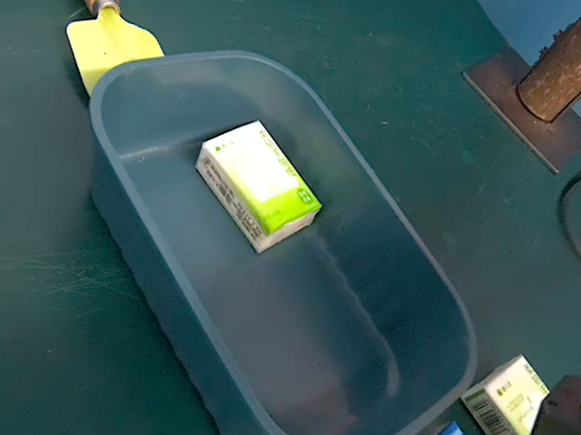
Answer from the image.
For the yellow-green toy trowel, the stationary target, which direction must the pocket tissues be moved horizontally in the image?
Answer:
left
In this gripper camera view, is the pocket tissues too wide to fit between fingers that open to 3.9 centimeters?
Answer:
yep
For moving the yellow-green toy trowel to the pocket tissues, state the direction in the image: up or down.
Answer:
down
